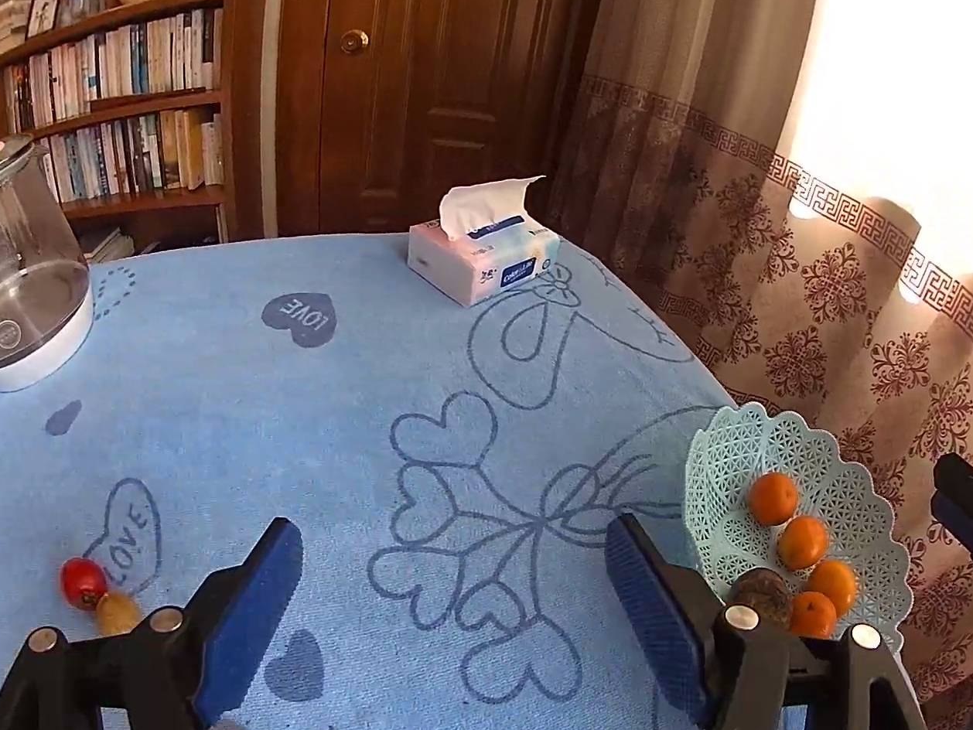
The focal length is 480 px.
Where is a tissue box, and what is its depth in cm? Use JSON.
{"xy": [489, 260], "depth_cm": 40.8}
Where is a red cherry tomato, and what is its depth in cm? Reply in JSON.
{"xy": [81, 581], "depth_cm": 17.8}
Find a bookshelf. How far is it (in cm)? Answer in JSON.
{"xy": [155, 214], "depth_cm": 107.7}
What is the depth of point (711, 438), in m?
0.29
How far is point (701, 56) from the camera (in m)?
0.66
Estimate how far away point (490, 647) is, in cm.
21.8
